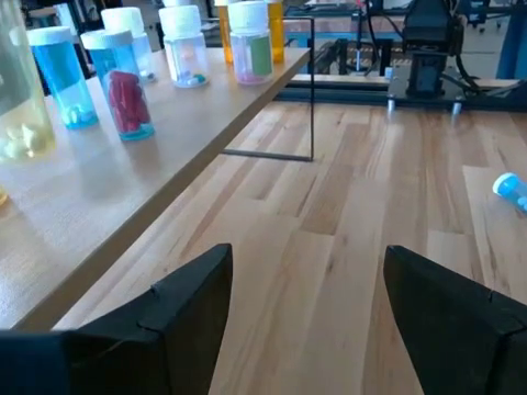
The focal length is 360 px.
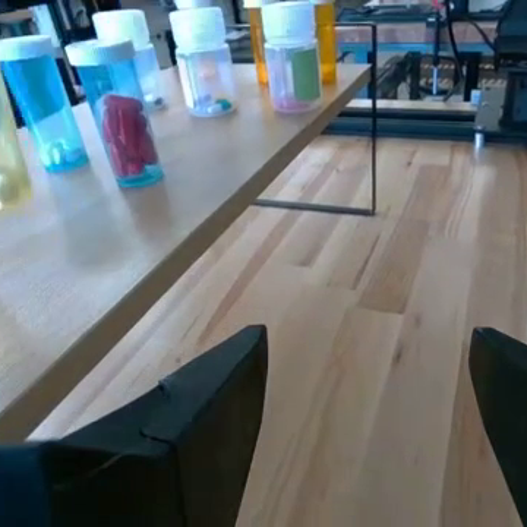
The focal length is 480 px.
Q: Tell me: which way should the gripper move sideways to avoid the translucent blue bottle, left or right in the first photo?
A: right
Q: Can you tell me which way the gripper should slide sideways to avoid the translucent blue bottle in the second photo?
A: right
